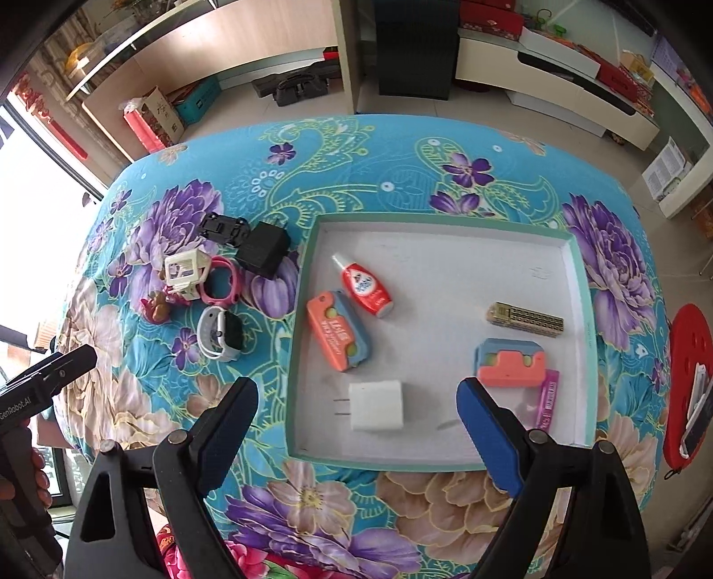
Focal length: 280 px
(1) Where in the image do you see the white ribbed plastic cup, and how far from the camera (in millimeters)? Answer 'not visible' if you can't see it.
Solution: not visible
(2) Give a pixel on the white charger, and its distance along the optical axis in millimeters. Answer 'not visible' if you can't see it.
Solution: 377,404, 206 millimeters
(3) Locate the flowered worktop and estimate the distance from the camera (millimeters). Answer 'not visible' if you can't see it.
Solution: 401,156, 304 millimeters
